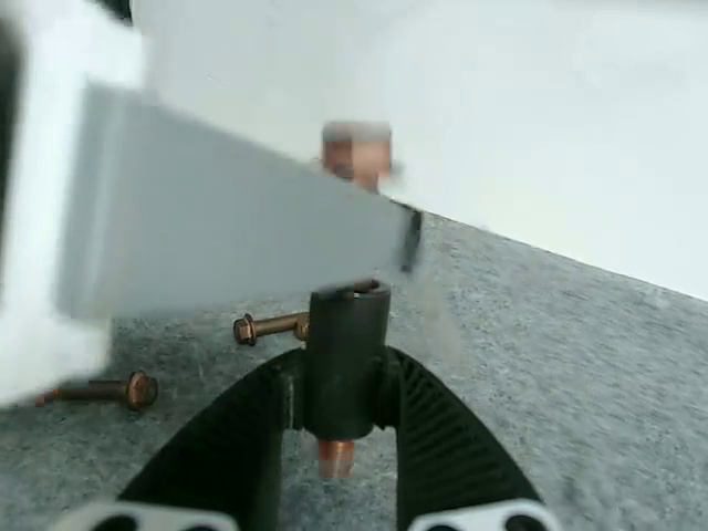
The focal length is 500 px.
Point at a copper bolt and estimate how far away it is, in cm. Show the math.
Location: (247, 329)
Edge pixels: (233, 329), (294, 329)
Span in the image = 294 - 233 = 61 px
Real span ≈ 3.9 cm
Distance from the camera = focal length × real span / span in the image = 500 × 3.9 / 61 = 32.0 cm
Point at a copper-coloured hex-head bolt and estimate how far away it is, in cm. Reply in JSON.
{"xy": [335, 454], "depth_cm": 11.7}
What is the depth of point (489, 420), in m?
0.272
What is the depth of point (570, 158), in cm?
41.9
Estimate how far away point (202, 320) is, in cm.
32.6
